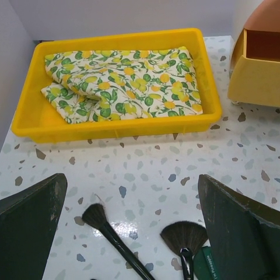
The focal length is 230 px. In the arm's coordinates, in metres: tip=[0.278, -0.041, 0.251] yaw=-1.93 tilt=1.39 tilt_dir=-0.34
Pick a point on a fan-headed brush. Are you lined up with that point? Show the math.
Fan-headed brush: at (185, 238)
Spot straight below the gripper: (152, 237)
Error right in the image ≈ 0.048 m
Error up in the image ≈ -0.003 m
Image right, in the arm's axes = (cos(yaw), sin(yaw)) = (cos(-1.93), sin(-1.93)) = (-0.352, -0.936)
Image up, in the arm's axes = (-sin(yaw), cos(yaw)) = (0.936, -0.352)
Move = error right × image right + error up × image up = 0.048 × (-0.352, -0.936) + (-0.003) × (0.936, -0.352) = (-0.020, -0.044) m
Goal = tip + move = (0.278, -0.041) + (-0.020, -0.044) = (0.258, -0.085) m
Distance to move = √((-0.020)² + (-0.044)²) = 0.048 m
Lined up (within 0.02 m)? 0.048 ≥ 0.02, so no
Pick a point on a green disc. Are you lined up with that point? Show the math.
Green disc: at (209, 265)
Spot straight below the gripper: (152, 237)
Error right in the image ≈ 0.079 m
Error up in the image ≈ -0.041 m
Image right, in the arm's axes = (cos(yaw), sin(yaw)) = (cos(-1.93), sin(-1.93)) = (-0.352, -0.936)
Image up, in the arm's axes = (-sin(yaw), cos(yaw)) = (0.936, -0.352)
Move = error right × image right + error up × image up = 0.079 × (-0.352, -0.936) + (-0.041) × (0.936, -0.352) = (-0.066, -0.060) m
Goal = tip + move = (0.278, -0.041) + (-0.066, -0.060) = (0.212, -0.101) m
Distance to move = √((-0.066)² + (-0.060)²) = 0.089 m
Lined up (within 0.02 m)? 0.089 ≥ 0.02, so no
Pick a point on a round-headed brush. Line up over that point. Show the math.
Round-headed brush: at (110, 232)
Spot straight below the gripper: (152, 237)
Error right in the image ≈ -0.066 m
Error up in the image ≈ 0.007 m
Image right, in the arm's axes = (cos(yaw), sin(yaw)) = (cos(-1.93), sin(-1.93)) = (-0.352, -0.936)
Image up, in the arm's axes = (-sin(yaw), cos(yaw)) = (0.936, -0.352)
Move = error right × image right + error up × image up = -0.066 × (-0.352, -0.936) + 0.007 × (0.936, -0.352) = (0.030, 0.059) m
Goal = tip + move = (0.278, -0.041) + (0.030, 0.059) = (0.308, 0.018) m
Distance to move = √(0.030² + 0.059²) = 0.066 m
Already lined up (within 0.02 m)? 0.066 ≥ 0.02, so no
